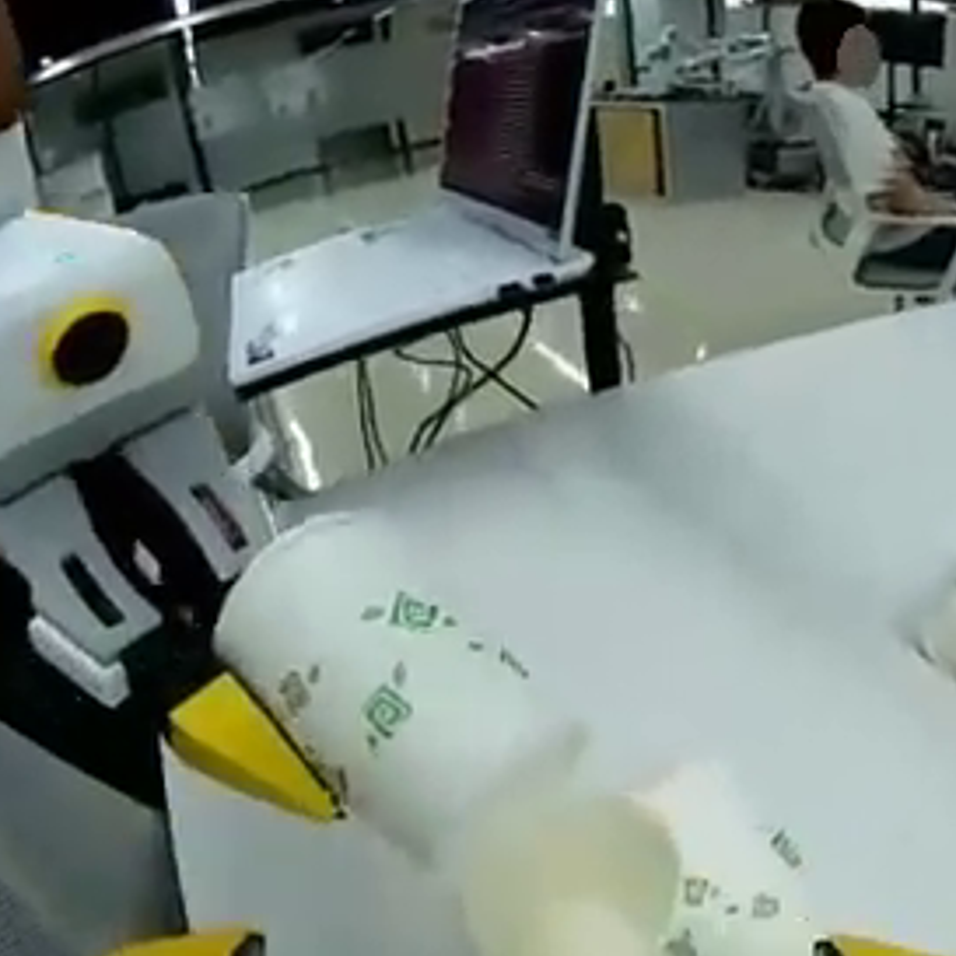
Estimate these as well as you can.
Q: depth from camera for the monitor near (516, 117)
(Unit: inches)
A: 20.3 in or so.
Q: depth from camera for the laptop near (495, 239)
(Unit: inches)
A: 22.5 in or so.
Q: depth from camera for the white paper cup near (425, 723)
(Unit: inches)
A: 6.6 in or so.
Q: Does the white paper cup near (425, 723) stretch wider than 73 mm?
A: no
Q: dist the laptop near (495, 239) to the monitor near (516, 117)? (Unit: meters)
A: Looks like 0.110 m.
